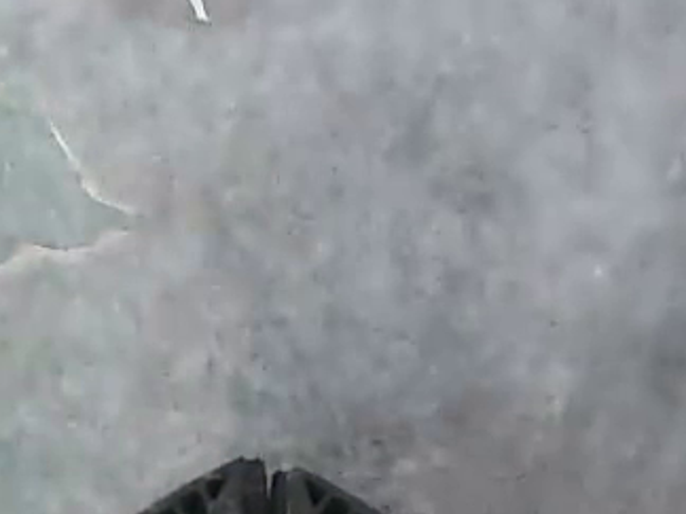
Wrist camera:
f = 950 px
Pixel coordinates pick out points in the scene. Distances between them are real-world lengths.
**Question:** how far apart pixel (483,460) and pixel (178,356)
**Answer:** 5 cm

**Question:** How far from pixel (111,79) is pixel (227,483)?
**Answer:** 7 cm

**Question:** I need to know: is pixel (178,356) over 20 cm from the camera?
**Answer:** No

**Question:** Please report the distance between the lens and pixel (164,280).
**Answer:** 14 cm

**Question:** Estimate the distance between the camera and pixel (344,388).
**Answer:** 14 cm

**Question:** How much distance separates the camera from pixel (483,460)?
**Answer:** 14 cm

